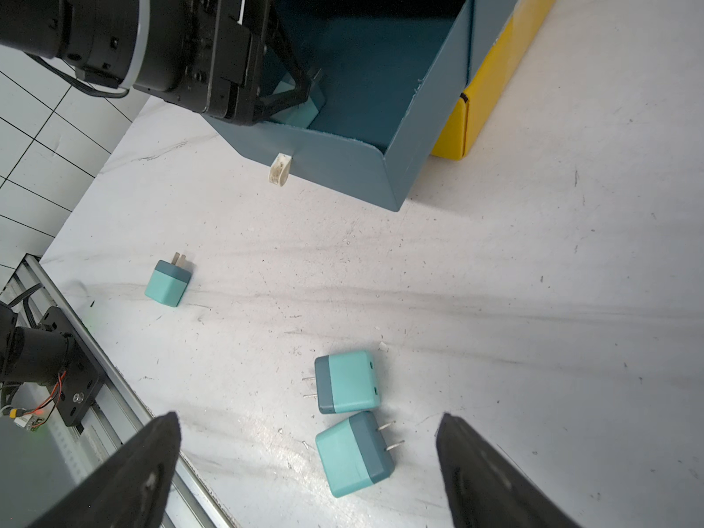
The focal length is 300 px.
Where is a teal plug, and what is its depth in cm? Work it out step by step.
Pixel: (170, 277)
Edges: (159, 302), (180, 254)
Apparent size = √((180 - 159)² + (302 - 254)²) = 52 px
Real size ≈ 6.6 cm
Distance from the camera = focal length · real size / apparent size = 300 · 6.6 / 52 = 38.1 cm
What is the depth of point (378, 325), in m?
0.263
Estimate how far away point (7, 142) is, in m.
0.521
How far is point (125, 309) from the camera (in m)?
0.413
